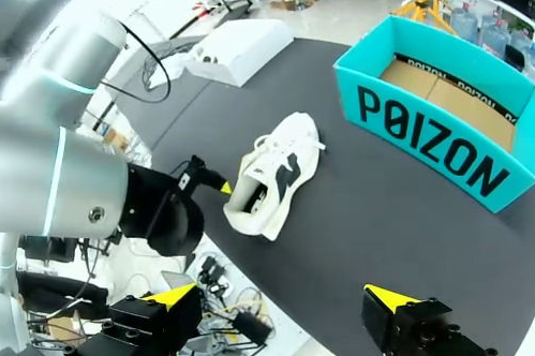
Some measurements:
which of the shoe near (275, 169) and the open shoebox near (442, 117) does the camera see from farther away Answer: Out of the shoe near (275, 169) and the open shoebox near (442, 117), the one further from the camera is the shoe.
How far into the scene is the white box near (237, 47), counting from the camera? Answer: From where the picture was taken, the white box near (237, 47) is about 69.3cm away.
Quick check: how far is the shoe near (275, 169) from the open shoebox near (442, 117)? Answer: The straight-line distance between the shoe near (275, 169) and the open shoebox near (442, 117) is 29.7cm.
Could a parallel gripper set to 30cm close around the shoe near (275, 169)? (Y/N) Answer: Y
